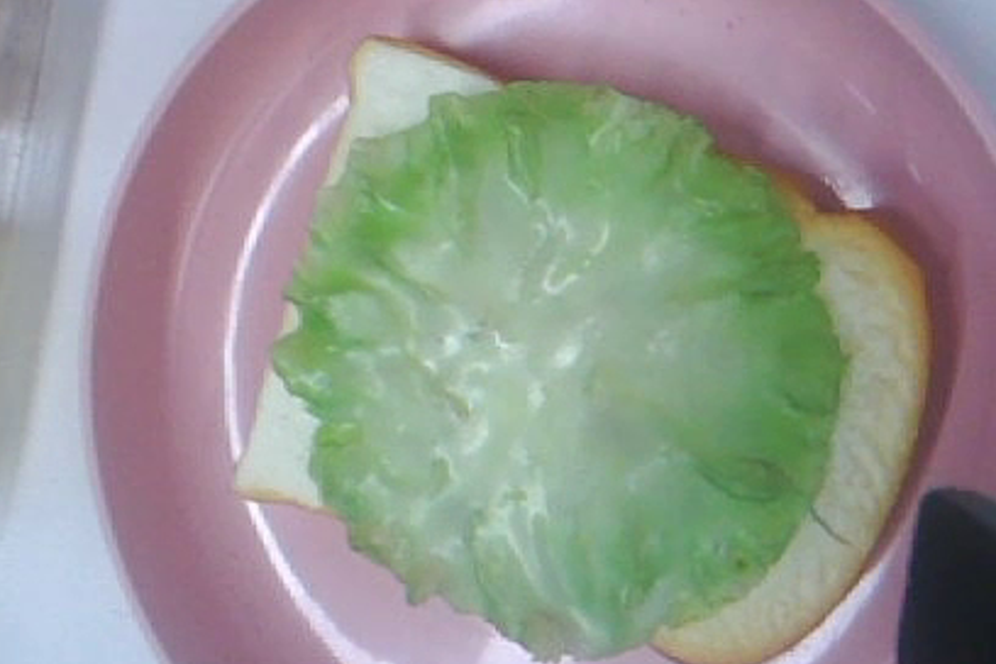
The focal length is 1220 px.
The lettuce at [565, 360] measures 0.11 metres across.
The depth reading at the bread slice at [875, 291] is 0.22 metres.
